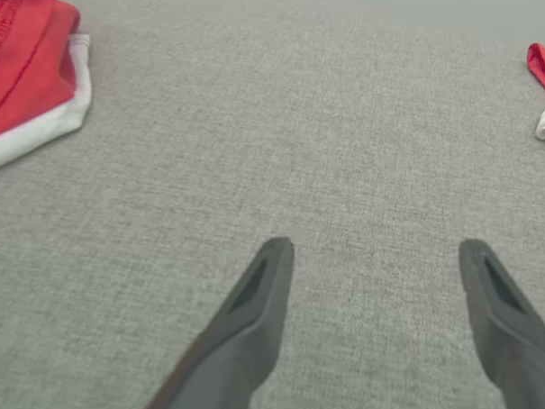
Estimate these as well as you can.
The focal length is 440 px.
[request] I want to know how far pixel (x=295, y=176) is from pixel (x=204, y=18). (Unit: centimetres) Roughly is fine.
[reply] 18 centimetres.
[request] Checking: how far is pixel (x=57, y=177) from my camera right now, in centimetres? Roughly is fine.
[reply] 20 centimetres.
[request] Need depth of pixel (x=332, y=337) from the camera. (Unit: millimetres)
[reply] 139 millimetres.
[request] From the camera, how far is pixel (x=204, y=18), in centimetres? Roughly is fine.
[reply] 32 centimetres.
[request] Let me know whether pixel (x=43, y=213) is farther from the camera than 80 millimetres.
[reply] Yes.
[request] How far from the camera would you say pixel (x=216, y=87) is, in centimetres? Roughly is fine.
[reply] 25 centimetres.
